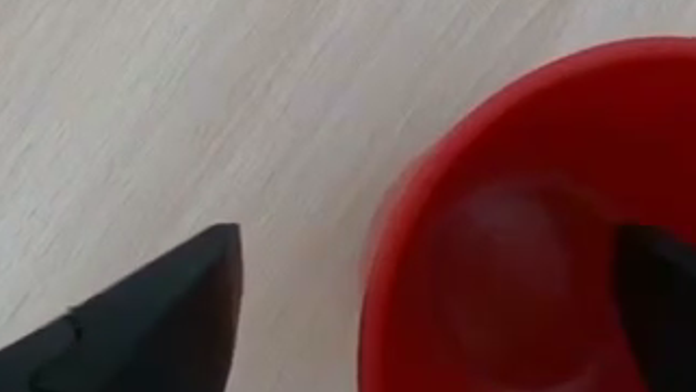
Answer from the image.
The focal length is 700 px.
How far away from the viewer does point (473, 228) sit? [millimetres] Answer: Roughly 179mm.
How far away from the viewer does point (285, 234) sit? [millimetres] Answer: Roughly 182mm.
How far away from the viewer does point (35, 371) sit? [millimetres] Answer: Roughly 65mm.
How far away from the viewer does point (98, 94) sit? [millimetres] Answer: Roughly 182mm.
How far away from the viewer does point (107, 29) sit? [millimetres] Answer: Roughly 182mm.
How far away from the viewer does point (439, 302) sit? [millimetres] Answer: Roughly 177mm.
